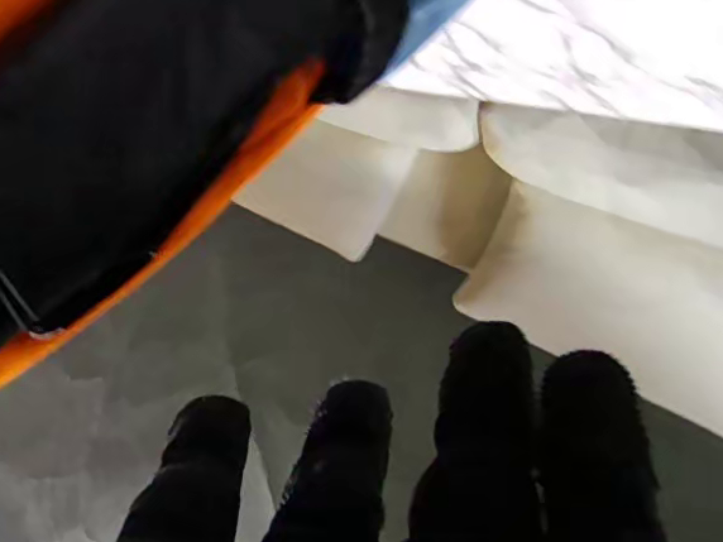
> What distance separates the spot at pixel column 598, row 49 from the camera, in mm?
381 millimetres
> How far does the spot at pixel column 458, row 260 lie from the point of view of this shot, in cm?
73.2 centimetres
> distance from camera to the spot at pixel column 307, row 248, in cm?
80.9 centimetres
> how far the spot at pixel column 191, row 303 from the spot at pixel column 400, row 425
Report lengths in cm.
31.7 centimetres
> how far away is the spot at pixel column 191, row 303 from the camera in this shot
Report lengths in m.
0.847 metres
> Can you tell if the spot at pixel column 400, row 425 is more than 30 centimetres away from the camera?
yes
